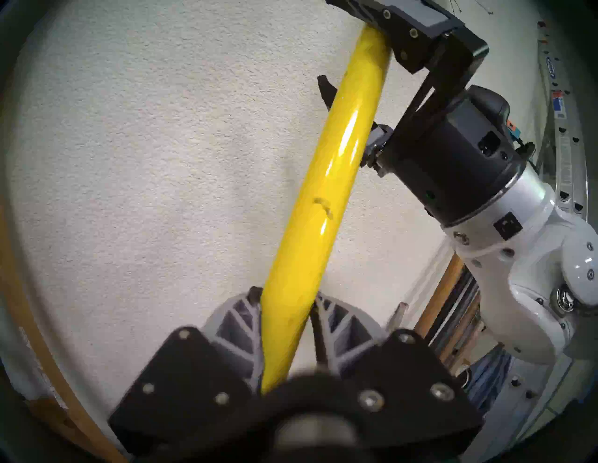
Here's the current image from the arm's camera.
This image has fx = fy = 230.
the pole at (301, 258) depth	4.1 inches.
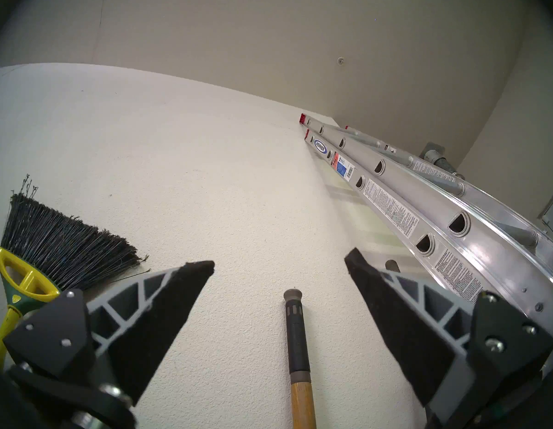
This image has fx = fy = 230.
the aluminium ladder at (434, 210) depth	16.5 inches.
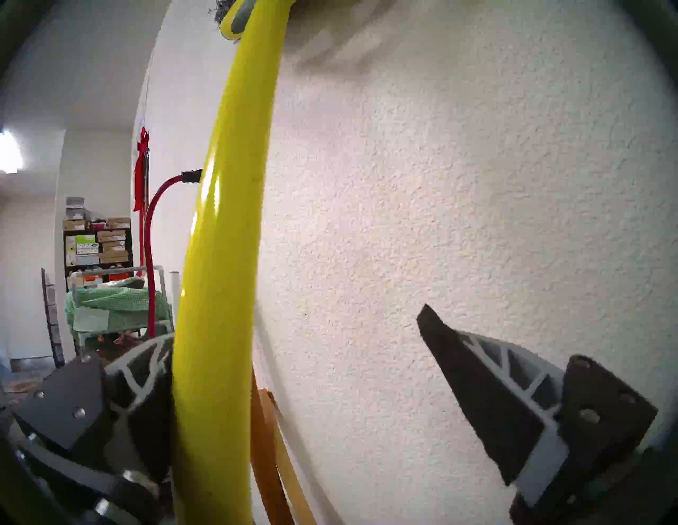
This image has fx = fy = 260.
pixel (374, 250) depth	8.8 inches.
